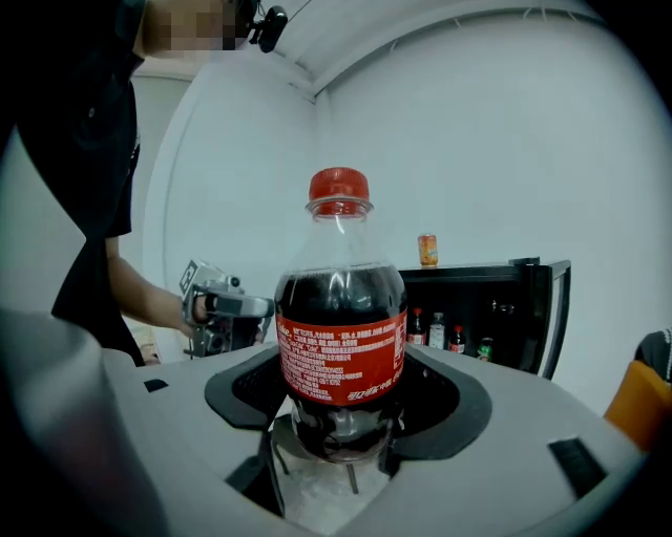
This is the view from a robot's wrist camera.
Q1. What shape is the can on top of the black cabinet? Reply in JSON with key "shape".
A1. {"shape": "cylinder"}

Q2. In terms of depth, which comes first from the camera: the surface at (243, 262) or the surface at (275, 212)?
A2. surface at (243, 262)

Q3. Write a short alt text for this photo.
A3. A red-capped bottle of dark soda stands in front of a gripper, with a person and a black cabinet of drinks behind it.

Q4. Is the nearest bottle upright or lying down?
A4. Upright

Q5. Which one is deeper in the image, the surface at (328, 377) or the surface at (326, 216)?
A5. surface at (326, 216)

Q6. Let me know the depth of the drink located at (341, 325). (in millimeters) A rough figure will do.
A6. 64

